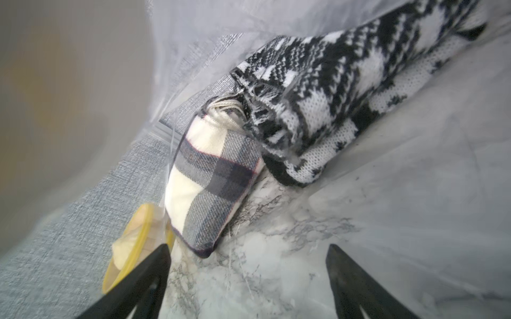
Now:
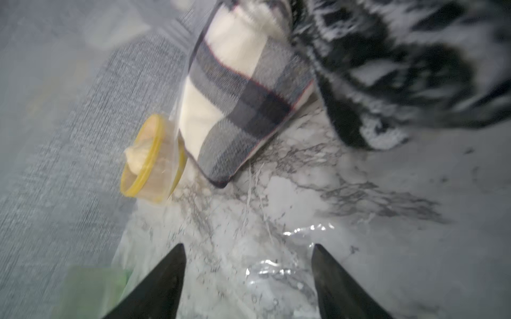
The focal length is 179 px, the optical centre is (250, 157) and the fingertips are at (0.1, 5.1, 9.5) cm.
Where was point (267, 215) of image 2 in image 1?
[246, 272]
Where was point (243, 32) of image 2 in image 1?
[210, 129]
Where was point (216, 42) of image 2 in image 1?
[193, 137]
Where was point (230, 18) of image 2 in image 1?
[201, 122]
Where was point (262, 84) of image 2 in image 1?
[228, 159]
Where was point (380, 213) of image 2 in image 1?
[322, 237]
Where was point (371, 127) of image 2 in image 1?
[292, 168]
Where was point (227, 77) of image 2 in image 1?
[203, 159]
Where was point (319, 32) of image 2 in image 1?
[253, 121]
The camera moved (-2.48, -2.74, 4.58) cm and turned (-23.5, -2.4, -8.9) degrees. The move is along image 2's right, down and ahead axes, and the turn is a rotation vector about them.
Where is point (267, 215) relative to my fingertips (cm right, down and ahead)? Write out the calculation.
Same point in image 1: (246, 272)
Lens distortion: small, but non-square pixels can throw off triangulation
Depth by eye ≈ 18.2 cm
Right of the camera ≈ 1.7 cm
Down from the camera ≈ 5.6 cm
From the fingertips = (right, down, depth) - fingertips = (1.7, 5.6, 18.2) - (0.1, 5.1, 9.5) = (1.6, 0.5, 8.7) cm
Between the fingers? no
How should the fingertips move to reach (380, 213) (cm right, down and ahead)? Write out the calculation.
Same point in image 1: (322, 237)
Lens distortion: small
Corrected for the turn = (322, 237) rotated by (23.5, 2.4, 8.9) degrees = (317, 169)
Shift in x = 317 - 380 = -63 px
Pixels from centre = 317 - 250 = 67 px
Depth = (focal length · move right - pixels from centre · move ahead) / shift = (179 · (-2.48) - 67 · 4.58) / (-63) = (-443.92 - 306.86) / (-63) = -750.78 / (-63) = 11.9 cm
Right of the camera ≈ 8.6 cm
Down from the camera ≈ 3.5 cm
From the fingertips = (right, down, depth) - fingertips = (8.6, 3.5, 11.9) - (0.1, 5.1, 9.5) = (8.5, -1.6, 2.4) cm
Between the fingers? no
